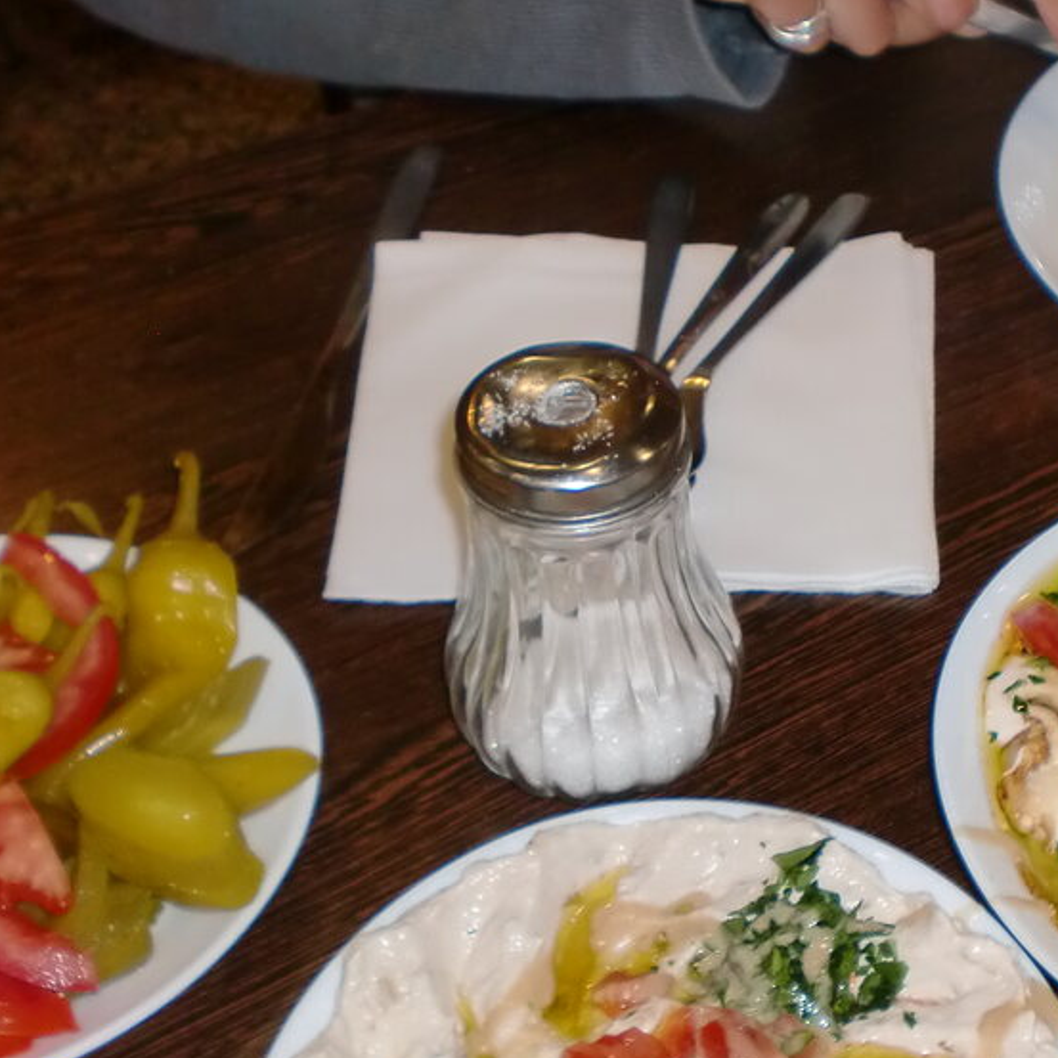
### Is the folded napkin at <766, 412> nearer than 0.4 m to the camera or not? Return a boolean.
False

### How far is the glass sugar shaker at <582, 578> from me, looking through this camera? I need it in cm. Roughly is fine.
Approximately 67 cm.

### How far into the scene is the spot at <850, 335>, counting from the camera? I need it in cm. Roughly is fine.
The camera is 82 cm from the spot at <850, 335>.

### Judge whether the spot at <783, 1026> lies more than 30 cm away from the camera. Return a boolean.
True

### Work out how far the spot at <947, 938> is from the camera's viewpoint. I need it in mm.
Close to 631 mm.

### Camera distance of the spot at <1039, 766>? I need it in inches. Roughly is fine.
The camera is 27 in from the spot at <1039, 766>.

